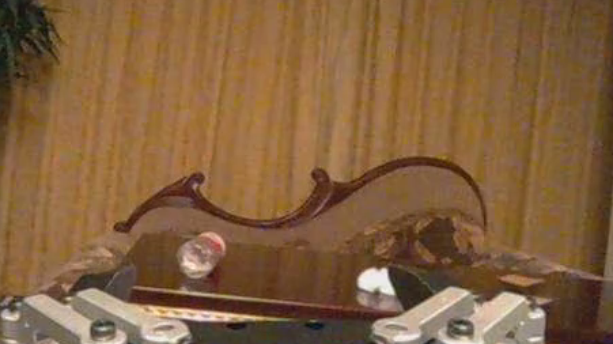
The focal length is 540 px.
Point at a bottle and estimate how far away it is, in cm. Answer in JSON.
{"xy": [199, 254], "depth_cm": 91.6}
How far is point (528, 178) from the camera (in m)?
3.053
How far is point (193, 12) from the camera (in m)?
2.915
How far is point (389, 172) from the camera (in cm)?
244.8
